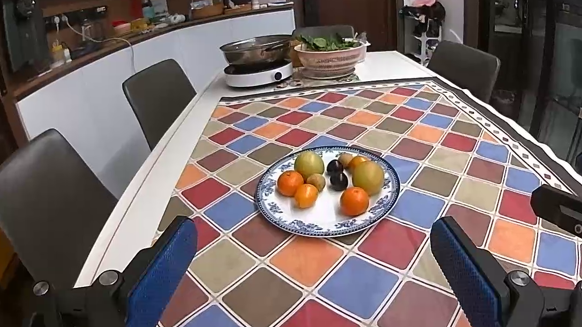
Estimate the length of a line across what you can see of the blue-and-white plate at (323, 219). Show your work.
Real size ≈ 21.5 cm
Endpoints: (256, 191), (399, 191)
Apparent size = 399 - 256 = 143 px
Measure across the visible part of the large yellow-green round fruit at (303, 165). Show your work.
Real size ≈ 4.6 cm
Endpoints: (294, 169), (322, 160)
Apparent size = √((322 - 294)² + (169 - 160)²) = 29 px
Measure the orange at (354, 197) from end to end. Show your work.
Real size ≈ 3.9 cm
Endpoints: (354, 187), (354, 216)
Apparent size = 216 - 187 = 29 px
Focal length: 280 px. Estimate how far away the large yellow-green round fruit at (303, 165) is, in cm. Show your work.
Distance from the camera = focal length · real size / apparent size = 280 · 4.6 / 29 = 44.4 cm
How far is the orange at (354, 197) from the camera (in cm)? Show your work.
Distance from the camera = focal length · real size / apparent size = 280 · 3.9 / 29 = 37.7 cm
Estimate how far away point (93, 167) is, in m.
0.88
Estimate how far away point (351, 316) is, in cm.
24.6
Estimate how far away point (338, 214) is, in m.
0.38
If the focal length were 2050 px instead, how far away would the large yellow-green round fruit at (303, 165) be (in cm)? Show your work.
Distance from the camera = focal length · real size / apparent size = 2050 · 4.6 / 29 = 325.2 cm
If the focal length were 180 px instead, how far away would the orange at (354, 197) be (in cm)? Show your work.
Distance from the camera = focal length · real size / apparent size = 180 · 3.9 / 29 = 24.2 cm
